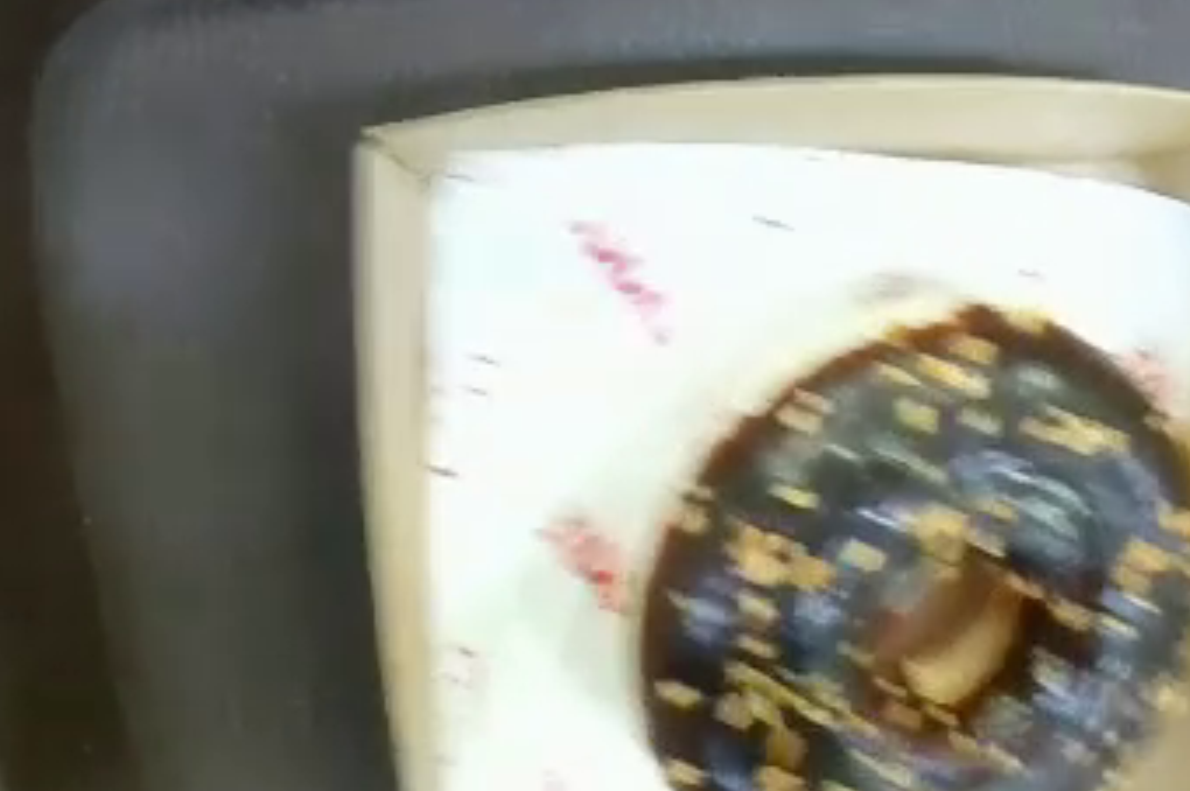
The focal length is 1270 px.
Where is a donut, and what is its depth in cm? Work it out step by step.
Position in the image: (922, 596)
Endpoints: (657, 747), (1184, 456)
Apparent size = sqrt((1184 - 657)**2 + (747 - 456)**2) = 602 px
True size ~ 8.9 cm
Distance from the camera = focal length * true size / apparent size = 1270 * 8.9 / 602 = 18.8 cm
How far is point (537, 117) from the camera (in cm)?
17.3
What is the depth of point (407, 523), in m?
0.182
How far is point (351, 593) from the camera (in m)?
0.200
